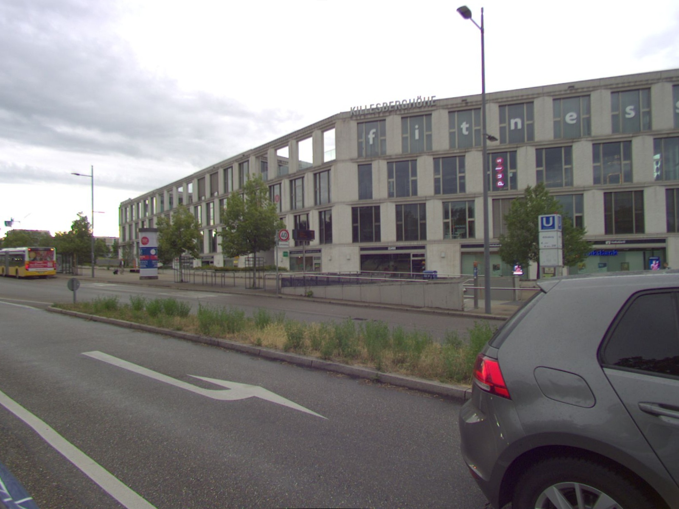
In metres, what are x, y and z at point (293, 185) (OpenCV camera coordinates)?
(-5.19, -7.54, 47.22)

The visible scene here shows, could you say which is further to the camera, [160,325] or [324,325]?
[324,325]

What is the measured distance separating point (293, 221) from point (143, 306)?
34484 millimetres

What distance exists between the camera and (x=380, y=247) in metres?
39.5

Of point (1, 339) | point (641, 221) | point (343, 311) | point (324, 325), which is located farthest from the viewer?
point (641, 221)

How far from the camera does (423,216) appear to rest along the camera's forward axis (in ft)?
128

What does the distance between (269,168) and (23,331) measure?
42.1m

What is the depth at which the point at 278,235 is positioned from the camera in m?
21.2

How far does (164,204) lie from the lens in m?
74.1

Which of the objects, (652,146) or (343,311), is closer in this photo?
(343,311)

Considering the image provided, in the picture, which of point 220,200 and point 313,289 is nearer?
point 313,289

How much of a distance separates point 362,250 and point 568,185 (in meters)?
18.1

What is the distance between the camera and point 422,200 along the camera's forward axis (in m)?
38.6

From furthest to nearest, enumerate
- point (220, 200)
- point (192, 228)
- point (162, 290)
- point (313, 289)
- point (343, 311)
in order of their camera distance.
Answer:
point (220, 200), point (192, 228), point (162, 290), point (313, 289), point (343, 311)

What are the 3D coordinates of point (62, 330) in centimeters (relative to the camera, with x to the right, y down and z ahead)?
(-620, 166, 927)

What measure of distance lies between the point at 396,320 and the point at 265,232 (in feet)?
44.6

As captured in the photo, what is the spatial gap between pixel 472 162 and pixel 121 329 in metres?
33.9

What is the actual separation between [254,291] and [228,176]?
38727 mm

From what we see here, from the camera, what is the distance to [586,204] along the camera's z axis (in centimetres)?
3517

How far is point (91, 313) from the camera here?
1133cm

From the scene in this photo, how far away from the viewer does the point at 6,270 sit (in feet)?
145

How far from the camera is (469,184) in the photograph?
37.6 metres

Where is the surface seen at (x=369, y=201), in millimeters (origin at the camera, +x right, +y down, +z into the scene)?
(2841, -4831, 39848)
